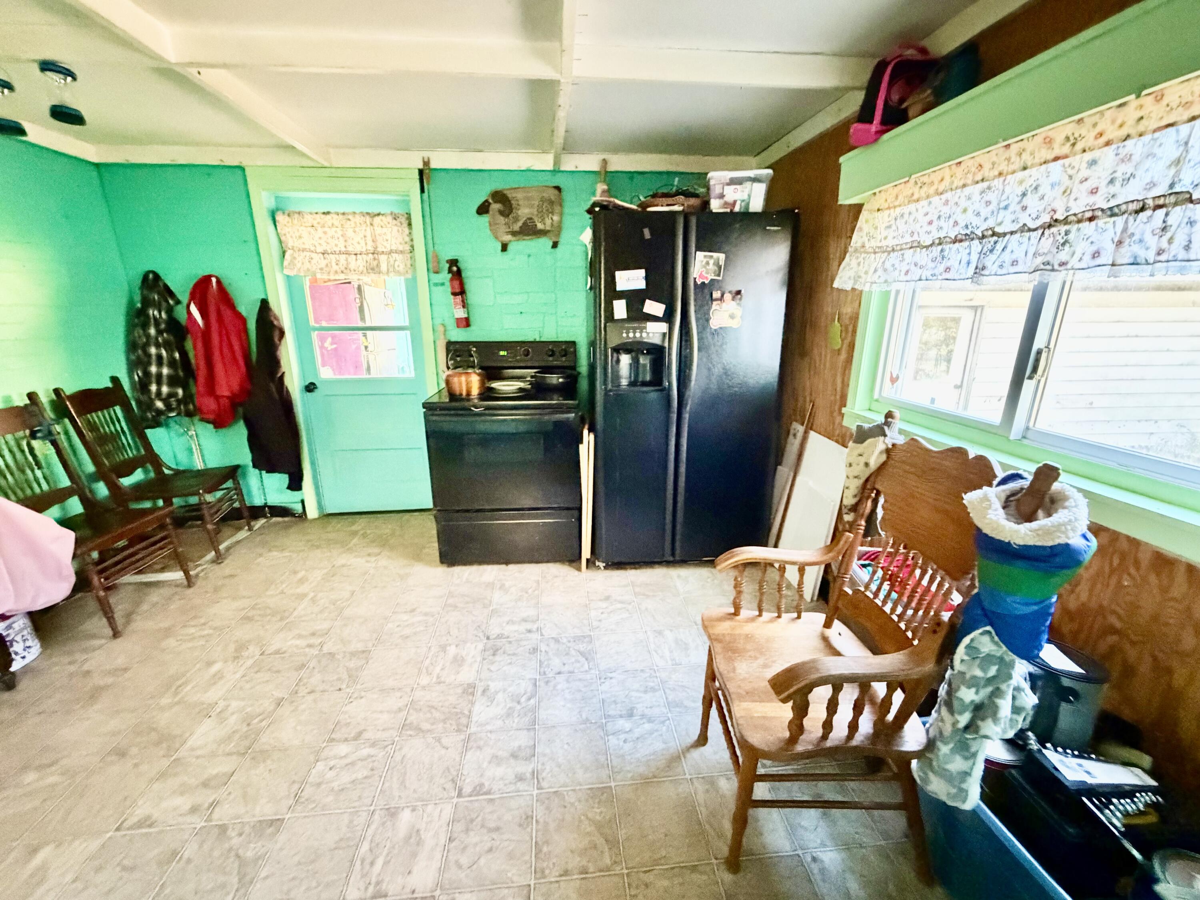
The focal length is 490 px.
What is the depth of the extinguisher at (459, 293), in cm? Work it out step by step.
Opposite edges: (452, 258), (463, 328)
Physical span ≈ 42.2 cm
Span in the image = √((463 - 452)² + (328 - 258)²) = 71 px
Depth = focal length × physical span / span in the image = 490 × 42.2 / 71 = 291.2 cm
